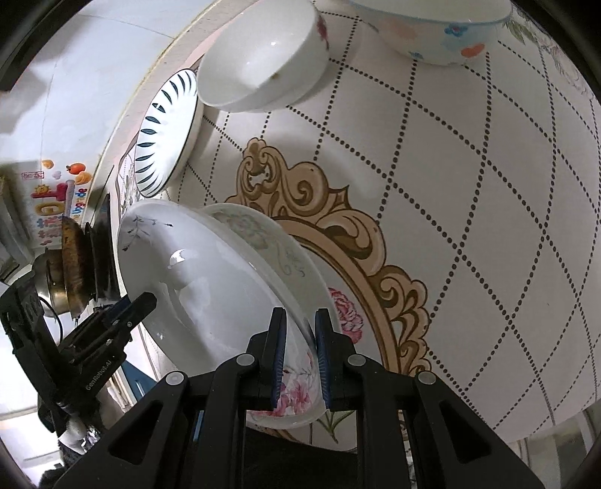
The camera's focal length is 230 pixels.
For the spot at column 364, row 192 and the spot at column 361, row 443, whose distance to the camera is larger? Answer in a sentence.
Seen from the camera, of the spot at column 364, row 192 and the spot at column 361, row 443 the further one is the spot at column 364, row 192.
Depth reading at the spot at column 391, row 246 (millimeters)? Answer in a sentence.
From the viewpoint of this photo, the spot at column 391, row 246 is 138 mm away.
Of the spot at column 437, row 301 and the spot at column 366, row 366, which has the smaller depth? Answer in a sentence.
In this photo, of the spot at column 437, row 301 and the spot at column 366, row 366, the one closer to the camera is the spot at column 366, row 366.
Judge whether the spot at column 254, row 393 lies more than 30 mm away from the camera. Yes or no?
yes
